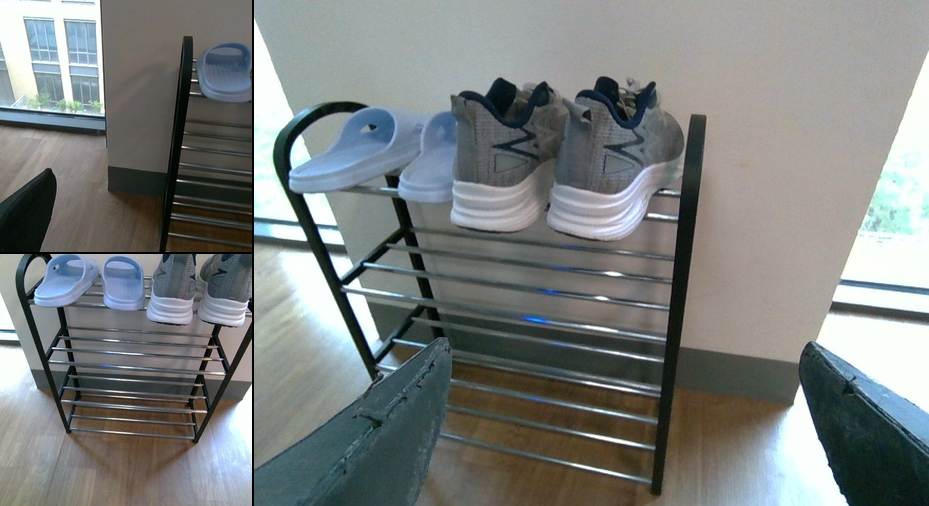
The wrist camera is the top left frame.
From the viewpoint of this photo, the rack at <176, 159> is 19 inches away.
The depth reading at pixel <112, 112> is 27 inches.
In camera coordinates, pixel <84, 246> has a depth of 30 inches.
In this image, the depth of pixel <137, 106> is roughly 26 inches.
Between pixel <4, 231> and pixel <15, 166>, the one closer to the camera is pixel <4, 231>.
